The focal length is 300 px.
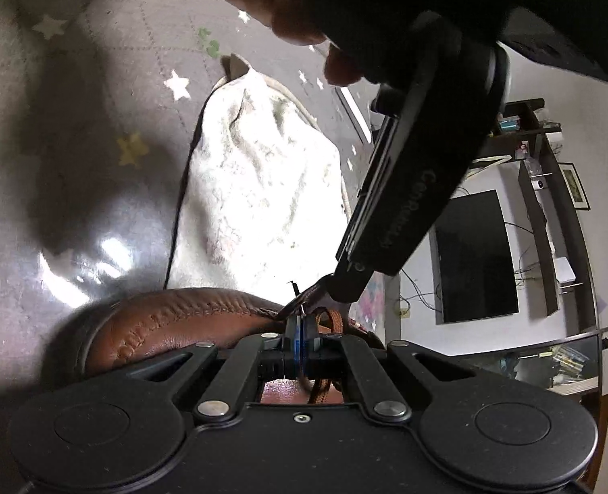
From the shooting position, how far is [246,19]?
282 mm

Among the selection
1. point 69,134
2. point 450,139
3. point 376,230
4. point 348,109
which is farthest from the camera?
point 348,109

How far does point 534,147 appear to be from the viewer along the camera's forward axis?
191.3cm

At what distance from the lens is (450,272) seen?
2184 mm

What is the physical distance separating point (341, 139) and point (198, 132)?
1.140 ft

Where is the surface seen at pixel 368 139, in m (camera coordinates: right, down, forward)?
(0.143, -0.238, 0.629)

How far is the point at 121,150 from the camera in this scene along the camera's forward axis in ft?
0.48

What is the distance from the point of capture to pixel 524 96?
1.87m

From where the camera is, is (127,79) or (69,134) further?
(127,79)

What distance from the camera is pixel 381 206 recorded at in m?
0.09

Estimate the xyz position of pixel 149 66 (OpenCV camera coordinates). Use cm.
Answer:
(-10.9, -12.8, 16.4)

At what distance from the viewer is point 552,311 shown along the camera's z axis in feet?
5.17

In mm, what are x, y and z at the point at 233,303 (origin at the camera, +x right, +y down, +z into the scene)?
(-35, 28, 144)

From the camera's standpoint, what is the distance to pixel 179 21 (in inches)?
7.42

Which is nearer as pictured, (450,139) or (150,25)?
(450,139)

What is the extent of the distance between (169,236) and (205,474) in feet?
0.53

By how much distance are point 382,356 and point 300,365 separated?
0.03 metres

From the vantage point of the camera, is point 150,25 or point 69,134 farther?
point 150,25

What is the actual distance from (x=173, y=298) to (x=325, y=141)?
362 mm

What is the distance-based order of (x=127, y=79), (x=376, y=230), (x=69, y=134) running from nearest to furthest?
(x=376, y=230)
(x=69, y=134)
(x=127, y=79)

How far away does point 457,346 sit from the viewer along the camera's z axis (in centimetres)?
196.6

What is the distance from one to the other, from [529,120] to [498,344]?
6.258 ft

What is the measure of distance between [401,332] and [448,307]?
424 millimetres
